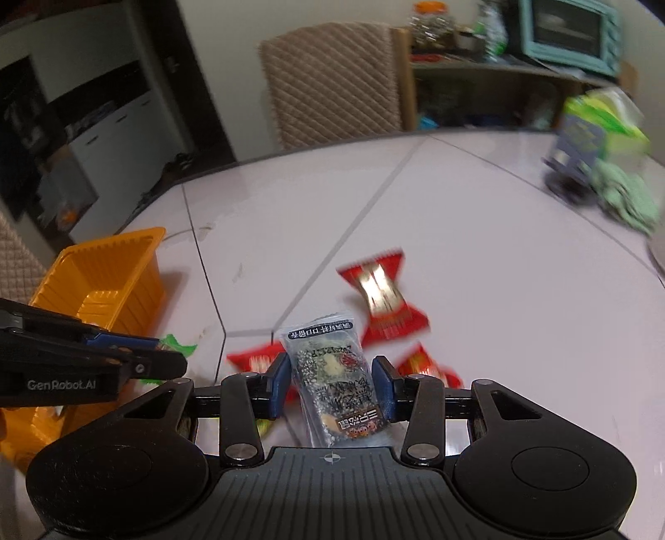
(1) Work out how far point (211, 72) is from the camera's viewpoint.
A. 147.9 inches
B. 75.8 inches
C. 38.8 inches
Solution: C
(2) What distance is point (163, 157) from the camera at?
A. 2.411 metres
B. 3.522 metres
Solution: A
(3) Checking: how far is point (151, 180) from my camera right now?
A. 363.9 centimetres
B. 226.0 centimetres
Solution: B
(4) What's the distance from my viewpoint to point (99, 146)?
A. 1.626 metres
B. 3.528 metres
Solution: A
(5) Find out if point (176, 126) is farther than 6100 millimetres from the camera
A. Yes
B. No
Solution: B
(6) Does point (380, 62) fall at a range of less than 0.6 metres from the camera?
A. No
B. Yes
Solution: A
